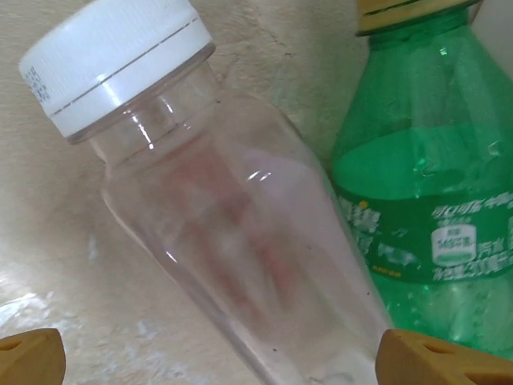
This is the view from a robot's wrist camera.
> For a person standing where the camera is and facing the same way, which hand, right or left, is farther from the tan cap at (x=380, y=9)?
Left
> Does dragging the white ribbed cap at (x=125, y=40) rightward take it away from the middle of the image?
No
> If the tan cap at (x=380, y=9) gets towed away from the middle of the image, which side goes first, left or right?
Right
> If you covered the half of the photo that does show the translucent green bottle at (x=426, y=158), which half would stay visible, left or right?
Left
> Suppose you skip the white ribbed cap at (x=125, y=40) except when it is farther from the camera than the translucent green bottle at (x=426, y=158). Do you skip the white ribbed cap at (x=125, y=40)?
Yes
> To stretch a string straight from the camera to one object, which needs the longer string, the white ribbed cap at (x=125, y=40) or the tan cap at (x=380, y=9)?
The tan cap
